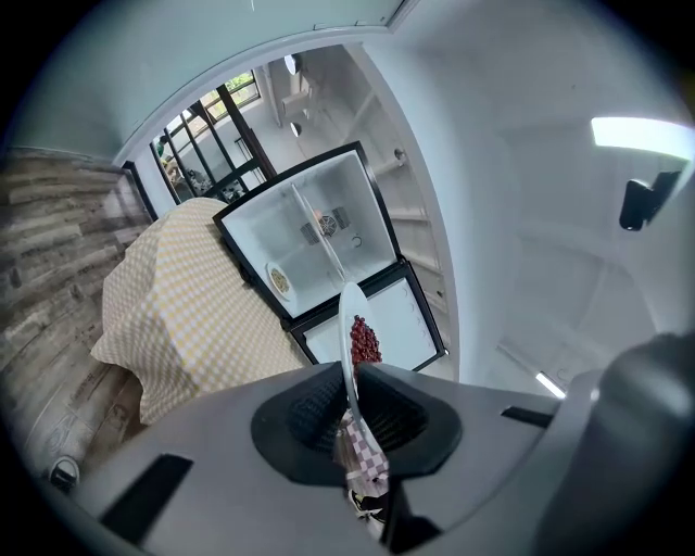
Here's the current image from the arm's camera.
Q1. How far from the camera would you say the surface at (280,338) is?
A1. 478 mm

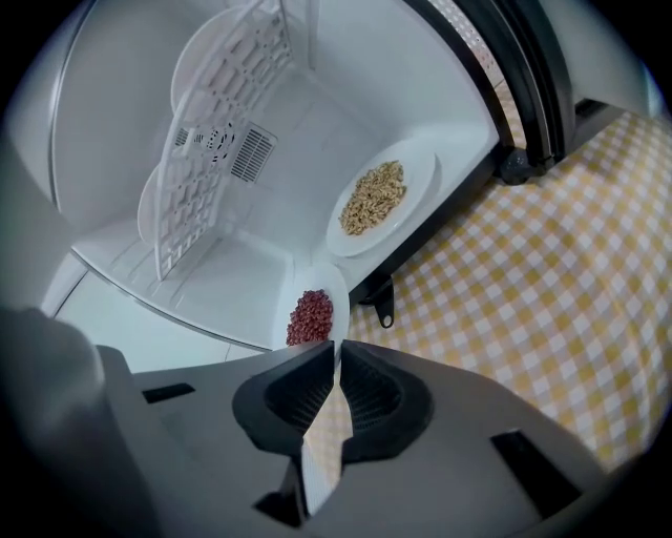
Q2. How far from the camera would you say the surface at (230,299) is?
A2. 227 mm

